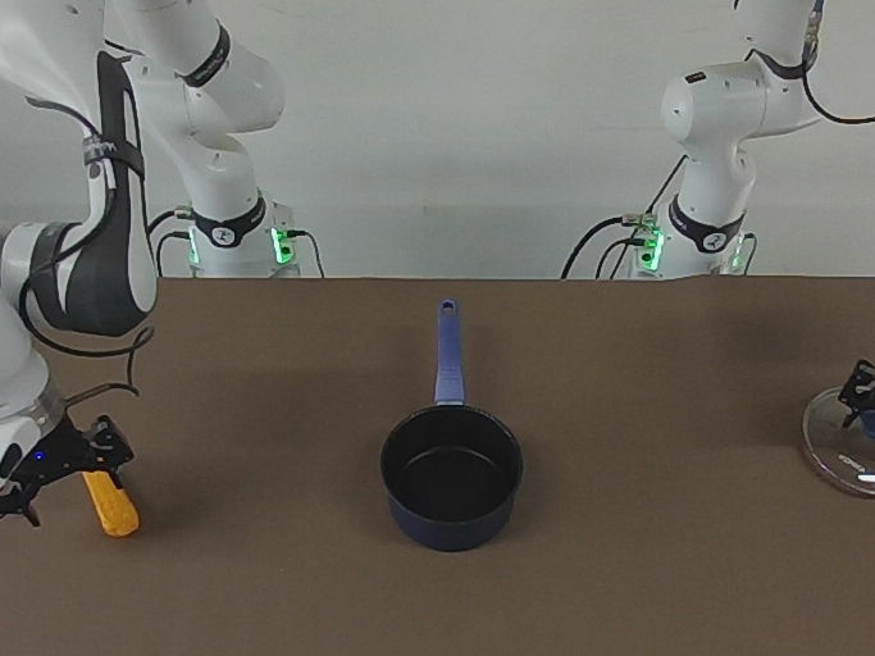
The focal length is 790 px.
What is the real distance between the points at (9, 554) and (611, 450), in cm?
76.8
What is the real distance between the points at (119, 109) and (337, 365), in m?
0.498
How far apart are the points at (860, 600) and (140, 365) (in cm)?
99.7
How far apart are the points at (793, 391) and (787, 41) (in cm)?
46.2
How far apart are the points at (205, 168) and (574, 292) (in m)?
0.602
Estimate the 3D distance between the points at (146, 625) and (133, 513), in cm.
14.2
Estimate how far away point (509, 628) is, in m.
0.906
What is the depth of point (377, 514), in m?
0.989
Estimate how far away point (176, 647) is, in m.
0.886
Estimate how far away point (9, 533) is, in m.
0.970
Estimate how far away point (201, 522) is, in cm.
98.5
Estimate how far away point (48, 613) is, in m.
0.910
